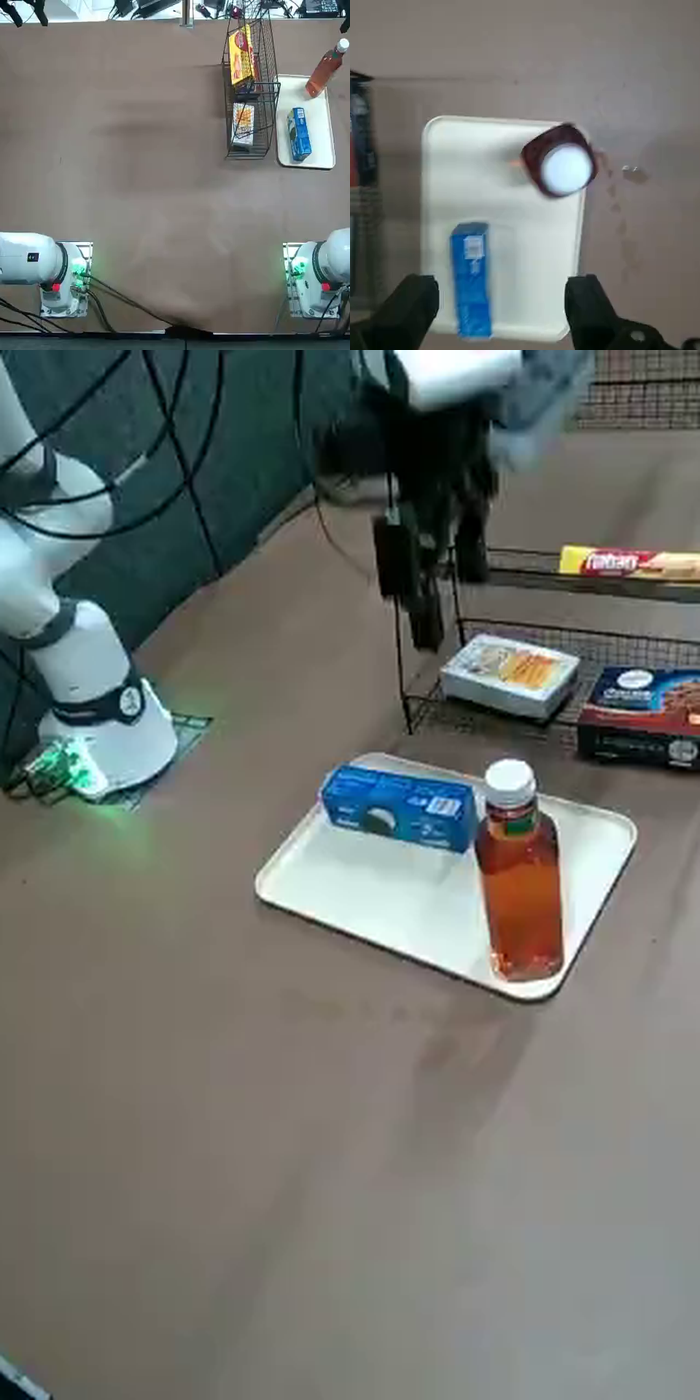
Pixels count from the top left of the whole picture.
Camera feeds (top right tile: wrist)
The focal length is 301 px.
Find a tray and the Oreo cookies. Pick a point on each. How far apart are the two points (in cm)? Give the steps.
Tray: at (503, 185), depth ≈ 49.6 cm
Oreo cookies: at (471, 278), depth ≈ 46.5 cm
Gap across the image ≈ 15.3 cm
Depth gap = 49.6 - 46.5 = 3.1 cm
Straight-line distance = √(gap across the image² + depth gap²) = √(15.3² + 3.1²) = 15.6 cm
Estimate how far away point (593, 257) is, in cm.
51.5
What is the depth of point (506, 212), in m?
0.504
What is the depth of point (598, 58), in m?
0.460
